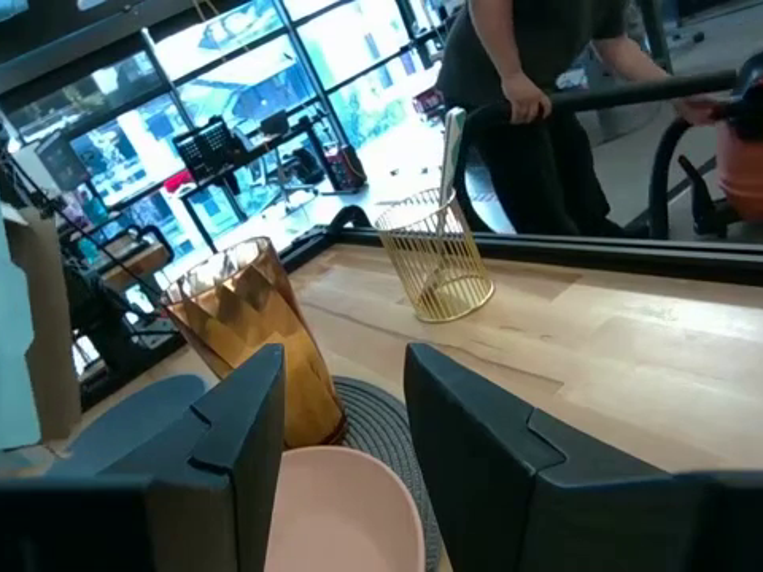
Q1. Still short of the bowl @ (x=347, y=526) after the jaws advance 20 cm straight ahead?
A: No
B: Yes
A1. A

Q2. wrist camera vertical offset from the tool axis to the bowl
A: up 18.8 cm
B: down 18.8 cm
A2. B

